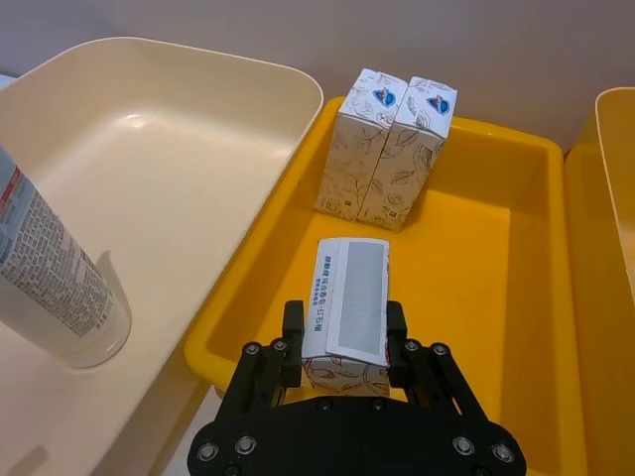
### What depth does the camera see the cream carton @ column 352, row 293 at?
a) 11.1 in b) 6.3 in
b

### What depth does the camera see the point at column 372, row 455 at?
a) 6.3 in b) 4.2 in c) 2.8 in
b

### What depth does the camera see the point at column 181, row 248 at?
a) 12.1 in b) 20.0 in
a

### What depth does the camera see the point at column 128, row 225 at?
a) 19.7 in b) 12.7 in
b

